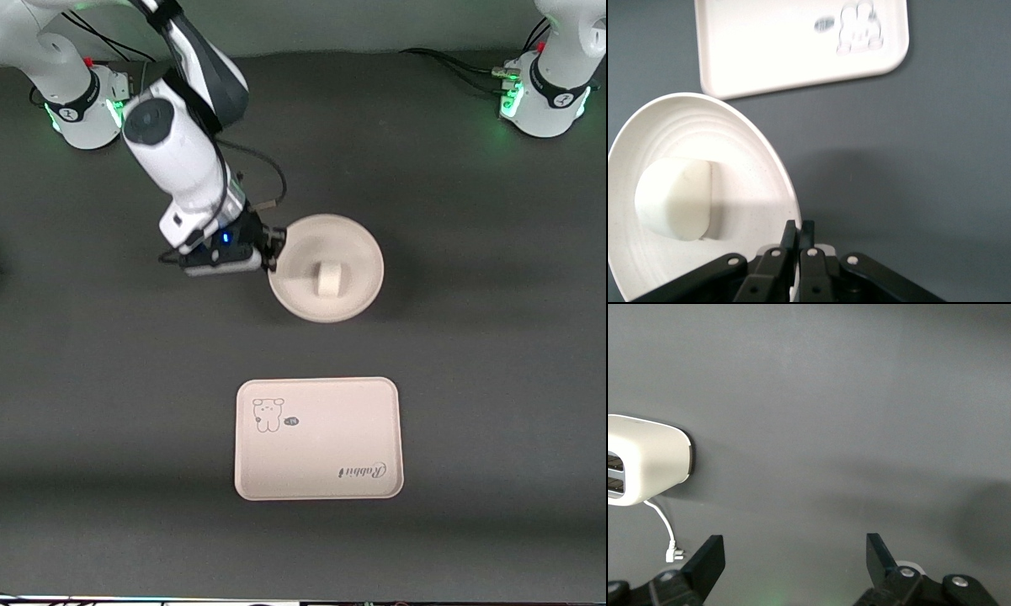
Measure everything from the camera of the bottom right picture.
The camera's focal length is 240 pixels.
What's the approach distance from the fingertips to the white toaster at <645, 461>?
266 millimetres
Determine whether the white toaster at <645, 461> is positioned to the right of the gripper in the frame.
no
